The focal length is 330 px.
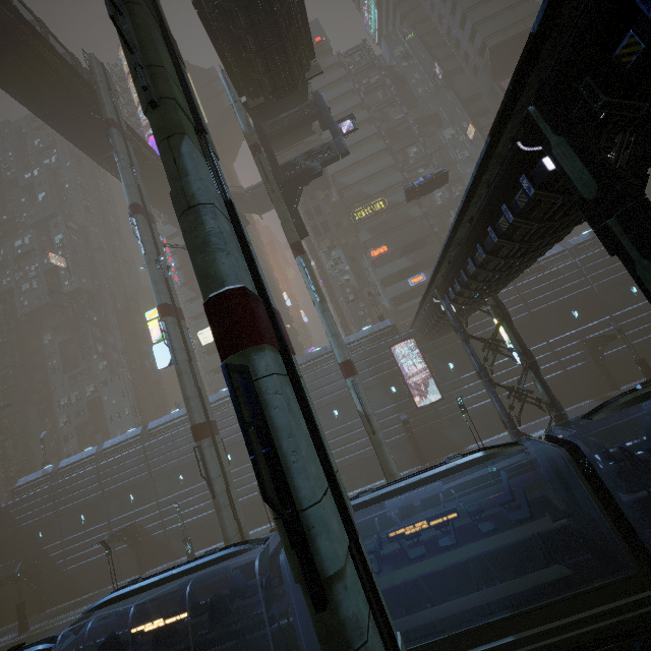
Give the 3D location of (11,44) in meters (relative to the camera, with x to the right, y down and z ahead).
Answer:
(-23.50, -21.06, 24.38)

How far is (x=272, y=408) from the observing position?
504 centimetres

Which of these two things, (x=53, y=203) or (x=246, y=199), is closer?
(x=246, y=199)

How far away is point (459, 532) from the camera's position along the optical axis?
9.37 metres

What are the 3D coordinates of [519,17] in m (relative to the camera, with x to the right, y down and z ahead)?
(27.42, -43.54, 46.06)

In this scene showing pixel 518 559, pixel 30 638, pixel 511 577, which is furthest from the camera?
pixel 30 638

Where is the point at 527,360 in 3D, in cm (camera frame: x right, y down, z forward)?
(1132, 197, 1825)

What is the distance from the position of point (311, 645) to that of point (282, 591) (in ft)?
6.52

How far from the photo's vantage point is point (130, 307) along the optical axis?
62969 millimetres

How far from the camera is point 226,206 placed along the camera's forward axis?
6980 millimetres

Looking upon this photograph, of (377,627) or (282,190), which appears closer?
(377,627)

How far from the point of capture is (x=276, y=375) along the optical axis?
5.30 meters

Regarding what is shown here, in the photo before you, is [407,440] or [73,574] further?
[73,574]

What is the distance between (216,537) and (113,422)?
1220 inches

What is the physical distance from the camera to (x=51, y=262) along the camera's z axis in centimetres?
5253

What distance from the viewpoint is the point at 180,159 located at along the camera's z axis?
629cm

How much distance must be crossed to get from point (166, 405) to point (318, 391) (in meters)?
41.0

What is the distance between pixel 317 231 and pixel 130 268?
4698 cm

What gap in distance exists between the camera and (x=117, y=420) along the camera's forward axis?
5225cm

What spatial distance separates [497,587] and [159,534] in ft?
120

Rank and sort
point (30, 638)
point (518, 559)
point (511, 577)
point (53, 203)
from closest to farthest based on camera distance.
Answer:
point (511, 577) < point (518, 559) < point (30, 638) < point (53, 203)

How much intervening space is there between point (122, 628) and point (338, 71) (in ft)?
224

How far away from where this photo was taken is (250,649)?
10.1m
